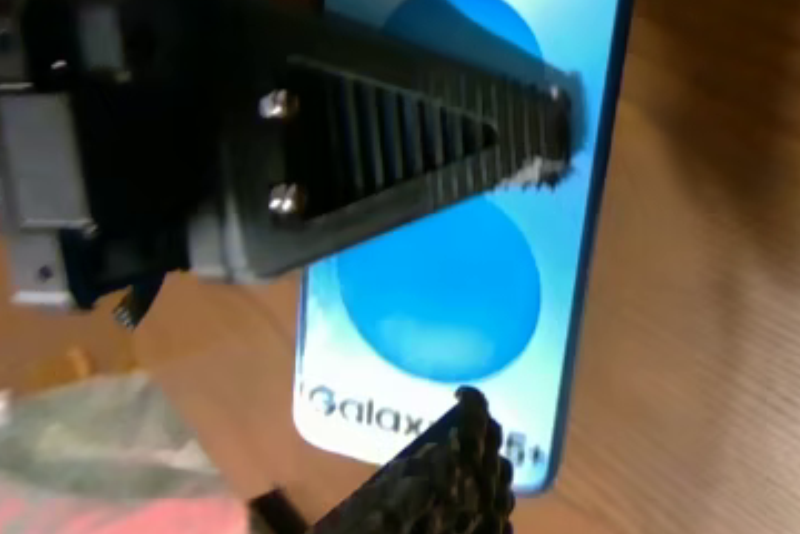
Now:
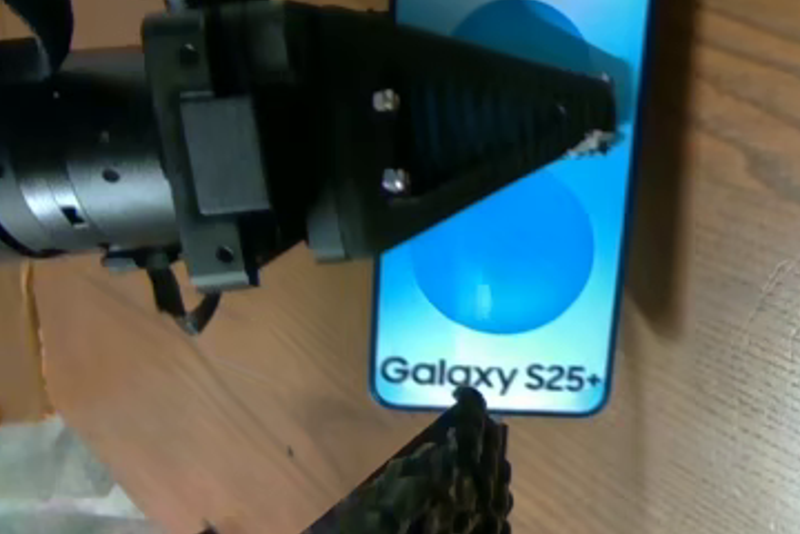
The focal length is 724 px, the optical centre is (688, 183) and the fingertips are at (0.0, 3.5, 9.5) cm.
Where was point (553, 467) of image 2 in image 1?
[614, 456]
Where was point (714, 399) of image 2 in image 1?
[784, 400]
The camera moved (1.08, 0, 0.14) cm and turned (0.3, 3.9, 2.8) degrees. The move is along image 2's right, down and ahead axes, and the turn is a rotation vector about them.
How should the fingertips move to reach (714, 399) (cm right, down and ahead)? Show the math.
Match in image 1: (784, 400)
Lens distortion: small
Without the rotation = (784, 400) rotated by (-0.3, -3.9, -2.8) degrees = (745, 399)
Disparity in x = 745 − 714 = 31 px
Pixels from centre = 745 − 688 = 57 px
Depth = (focal length × move right − pixels from centre × move ahead) / disparity = (724 × 1.08 − 57 × 0.14) / 31 = (781.92 − 7.98) / 31 = 773.94 / 31 = 25.0 cm
Right of the camera = (x − centre x) × depth / focal length = (714 − 688) × 25.0 / 724 = 0.9 cm
Down from the camera = (y − centre y) × depth / focal length = (399 − 183) × 25.0 / 724 = 7.5 cm
From the fingertips = (right, down, depth) − fingertips = (0.9, 7.5, 25.0) − (0.0, 3.5, 9.5) = (0.9, 4.0, 15.5) cm
If I closed now, would that point be between the fingertips? no
